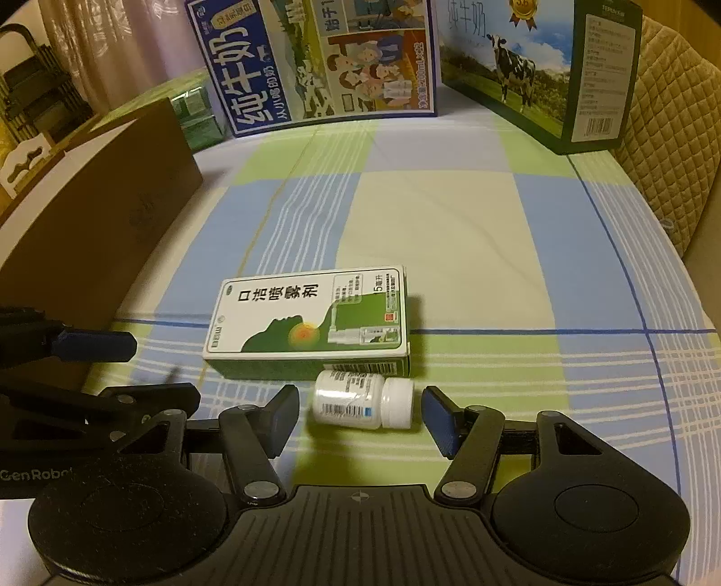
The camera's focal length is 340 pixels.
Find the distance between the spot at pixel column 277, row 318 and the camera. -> About 7.1 in.
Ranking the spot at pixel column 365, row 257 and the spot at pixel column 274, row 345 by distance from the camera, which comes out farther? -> The spot at pixel column 365, row 257 sits farther back.
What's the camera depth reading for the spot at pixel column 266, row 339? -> 6.9 in from the camera.
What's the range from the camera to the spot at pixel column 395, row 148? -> That's 12.8 in.
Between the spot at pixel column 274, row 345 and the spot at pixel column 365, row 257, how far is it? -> It's about 3.9 in.
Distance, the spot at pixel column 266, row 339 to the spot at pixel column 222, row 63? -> Just about 14.7 in.
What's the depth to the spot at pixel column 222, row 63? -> It's 12.2 in away.
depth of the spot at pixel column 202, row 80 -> It's roughly 13.9 in from the lens.
